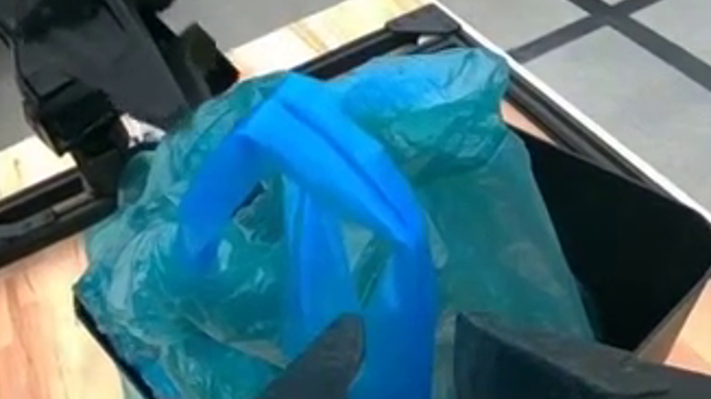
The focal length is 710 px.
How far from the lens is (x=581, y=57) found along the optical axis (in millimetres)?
1952

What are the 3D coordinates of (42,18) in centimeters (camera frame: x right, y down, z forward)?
(-13.1, -7.5, 29.2)

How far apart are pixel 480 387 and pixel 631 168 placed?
0.537 m

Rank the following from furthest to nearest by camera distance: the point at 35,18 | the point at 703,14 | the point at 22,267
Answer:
the point at 703,14
the point at 22,267
the point at 35,18

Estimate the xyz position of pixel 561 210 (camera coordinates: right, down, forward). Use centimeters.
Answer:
(9.1, 0.5, 31.3)

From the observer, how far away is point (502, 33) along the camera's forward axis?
2.096 metres

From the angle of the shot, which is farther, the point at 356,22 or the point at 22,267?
the point at 356,22

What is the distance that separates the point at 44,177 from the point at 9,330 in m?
0.187

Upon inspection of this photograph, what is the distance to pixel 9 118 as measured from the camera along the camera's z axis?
218.5 centimetres

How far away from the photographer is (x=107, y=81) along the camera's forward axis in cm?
30.0

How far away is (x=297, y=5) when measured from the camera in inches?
94.92

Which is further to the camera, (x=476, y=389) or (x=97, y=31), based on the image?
(x=97, y=31)

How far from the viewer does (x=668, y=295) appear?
0.917 ft

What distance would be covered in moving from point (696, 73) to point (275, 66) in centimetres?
143.1

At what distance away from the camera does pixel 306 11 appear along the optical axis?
2.364m

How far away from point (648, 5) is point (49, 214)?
190.9cm

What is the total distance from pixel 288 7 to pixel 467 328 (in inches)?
95.27

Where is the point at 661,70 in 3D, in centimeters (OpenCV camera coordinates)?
(80.0, -33.6, 186.2)

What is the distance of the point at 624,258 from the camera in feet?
0.966

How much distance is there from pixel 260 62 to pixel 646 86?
53.05 inches

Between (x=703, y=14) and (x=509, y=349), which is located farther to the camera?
(x=703, y=14)

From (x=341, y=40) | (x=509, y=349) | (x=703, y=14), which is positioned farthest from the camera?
(x=703, y=14)

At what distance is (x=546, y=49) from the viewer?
2.011 meters
